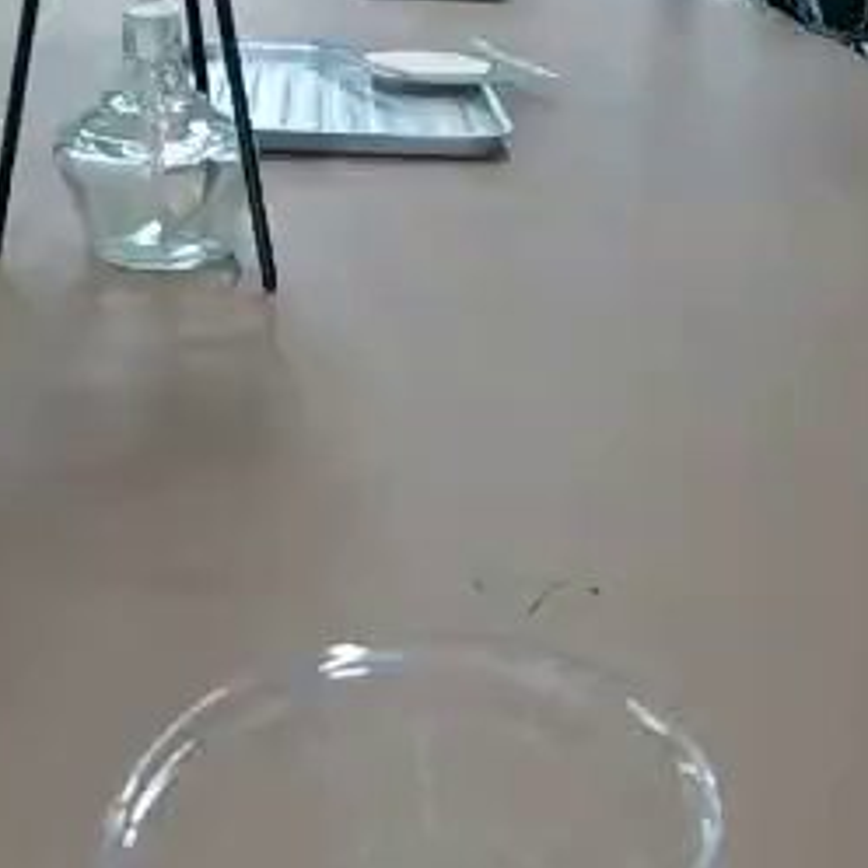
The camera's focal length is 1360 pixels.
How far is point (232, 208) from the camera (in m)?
0.547
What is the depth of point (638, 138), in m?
0.802
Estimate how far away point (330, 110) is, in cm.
76.0
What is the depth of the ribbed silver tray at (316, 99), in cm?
79.3
